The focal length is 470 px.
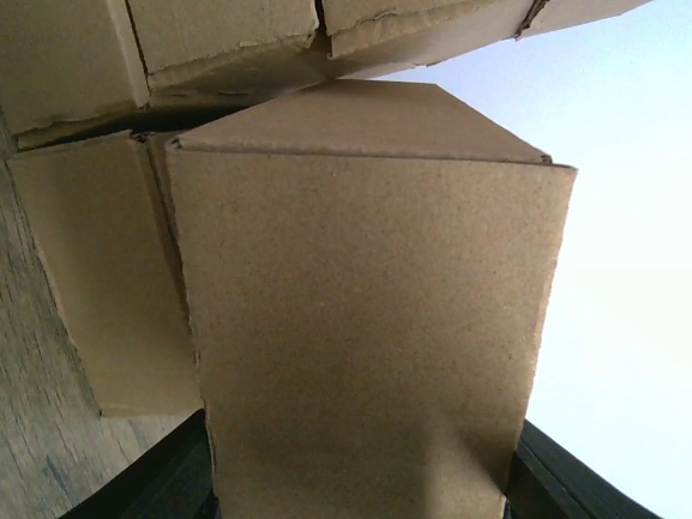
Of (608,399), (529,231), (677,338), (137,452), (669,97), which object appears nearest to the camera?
(529,231)

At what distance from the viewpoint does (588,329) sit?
0.529 m

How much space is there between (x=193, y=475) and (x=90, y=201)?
98mm

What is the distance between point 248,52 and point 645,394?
593 mm

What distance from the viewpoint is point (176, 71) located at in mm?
130

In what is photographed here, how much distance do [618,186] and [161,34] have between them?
1.576 feet

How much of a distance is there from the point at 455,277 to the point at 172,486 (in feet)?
0.164

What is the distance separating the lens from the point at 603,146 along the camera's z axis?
0.469 metres

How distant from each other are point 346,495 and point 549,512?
33mm

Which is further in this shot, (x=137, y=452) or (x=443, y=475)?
(x=137, y=452)

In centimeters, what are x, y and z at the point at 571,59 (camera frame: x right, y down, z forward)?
(22.1, -19.6, 45.4)

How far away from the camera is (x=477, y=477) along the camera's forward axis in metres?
0.077

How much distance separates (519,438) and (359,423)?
2.6 cm

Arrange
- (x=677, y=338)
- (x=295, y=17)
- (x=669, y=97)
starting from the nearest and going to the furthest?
(x=295, y=17) → (x=669, y=97) → (x=677, y=338)

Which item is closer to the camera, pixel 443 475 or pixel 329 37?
pixel 443 475

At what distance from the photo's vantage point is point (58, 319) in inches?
6.29

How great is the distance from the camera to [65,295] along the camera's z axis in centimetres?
15.7

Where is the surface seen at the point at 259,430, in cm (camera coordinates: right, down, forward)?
(-1.4, 2.8, 7.6)

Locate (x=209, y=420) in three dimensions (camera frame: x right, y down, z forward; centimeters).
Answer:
(-2.2, 2.6, 7.5)

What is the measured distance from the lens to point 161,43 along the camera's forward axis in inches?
4.97

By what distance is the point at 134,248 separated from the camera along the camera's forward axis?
0.140 metres

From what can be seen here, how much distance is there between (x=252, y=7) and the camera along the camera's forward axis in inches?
4.50
